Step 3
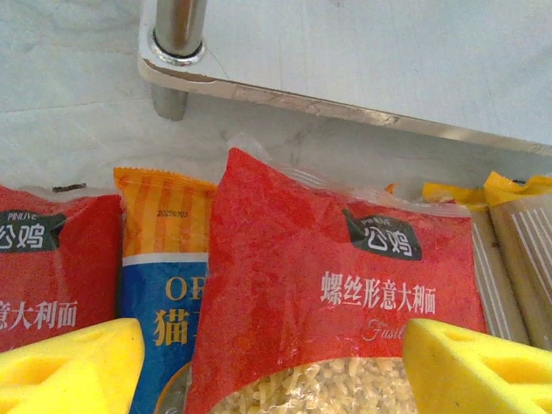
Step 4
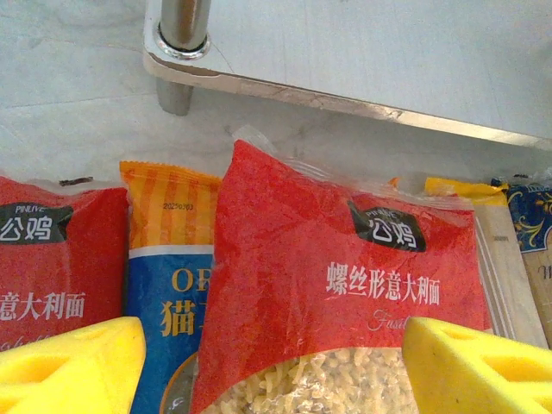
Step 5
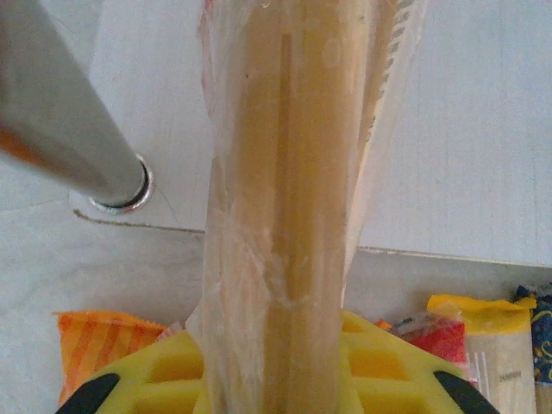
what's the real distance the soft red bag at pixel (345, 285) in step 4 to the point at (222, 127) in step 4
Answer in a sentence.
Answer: The actual distance between the soft red bag at pixel (345, 285) in step 4 and the point at (222, 127) in step 4 is close to 0.159 m.
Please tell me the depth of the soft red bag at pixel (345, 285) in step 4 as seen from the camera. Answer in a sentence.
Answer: Relative to the camera, the soft red bag at pixel (345, 285) in step 4 sits at a depth of 0.147 m.
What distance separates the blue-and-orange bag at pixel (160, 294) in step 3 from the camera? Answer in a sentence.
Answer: The camera sees the blue-and-orange bag at pixel (160, 294) in step 3 at a depth of 0.170 m.
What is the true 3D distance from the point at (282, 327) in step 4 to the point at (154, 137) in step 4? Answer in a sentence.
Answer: The point at (282, 327) in step 4 and the point at (154, 137) in step 4 sit about 0.162 m from each other.
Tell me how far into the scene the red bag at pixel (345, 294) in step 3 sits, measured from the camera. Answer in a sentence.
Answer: Relative to the camera, the red bag at pixel (345, 294) in step 3 sits at a depth of 0.150 m.
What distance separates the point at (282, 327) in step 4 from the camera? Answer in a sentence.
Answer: The estimated depth of the point at (282, 327) in step 4 from the camera is 0.139 m.
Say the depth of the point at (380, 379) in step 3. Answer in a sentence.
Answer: Relative to the camera, the point at (380, 379) in step 3 sits at a depth of 0.156 m.
